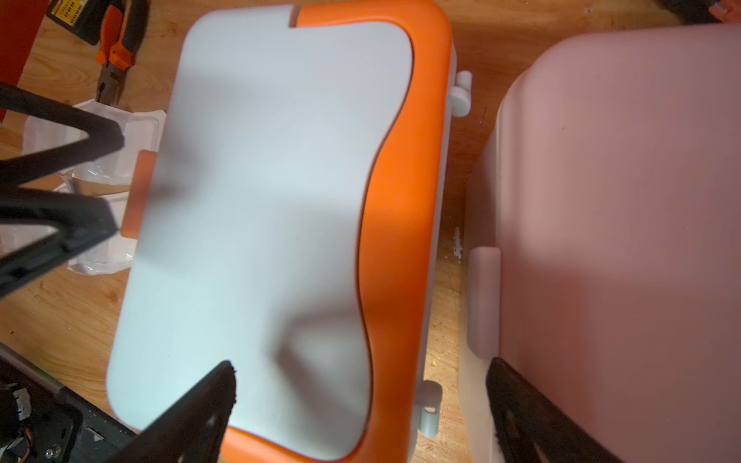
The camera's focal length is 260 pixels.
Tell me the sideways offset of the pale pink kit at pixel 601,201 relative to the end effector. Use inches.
3.4in to the right.
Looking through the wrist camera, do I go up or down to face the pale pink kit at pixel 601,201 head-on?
Up.
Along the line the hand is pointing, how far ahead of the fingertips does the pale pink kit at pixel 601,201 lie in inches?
Approx. 1.0in.
